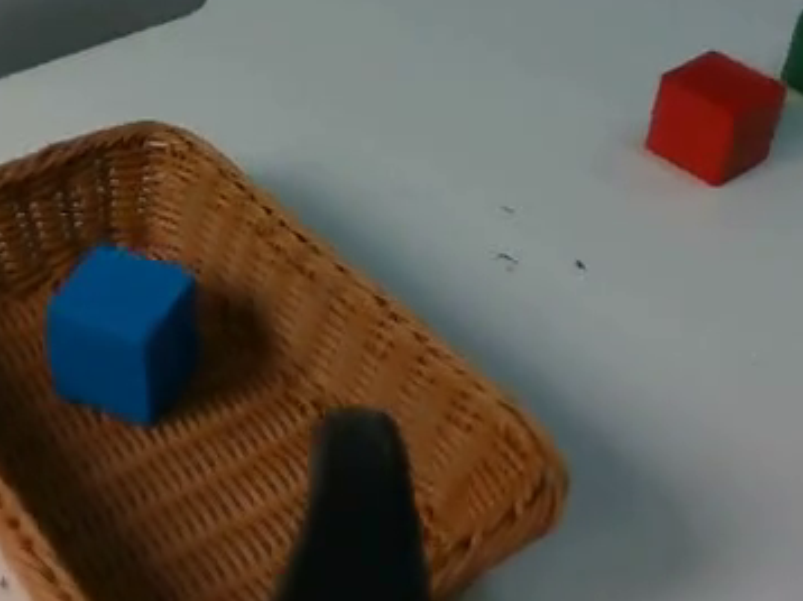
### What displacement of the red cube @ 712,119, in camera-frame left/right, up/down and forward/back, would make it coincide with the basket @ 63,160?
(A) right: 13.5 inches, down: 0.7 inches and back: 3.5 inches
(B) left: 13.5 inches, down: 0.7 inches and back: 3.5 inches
(B)

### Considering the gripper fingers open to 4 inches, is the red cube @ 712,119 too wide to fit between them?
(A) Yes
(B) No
(B)

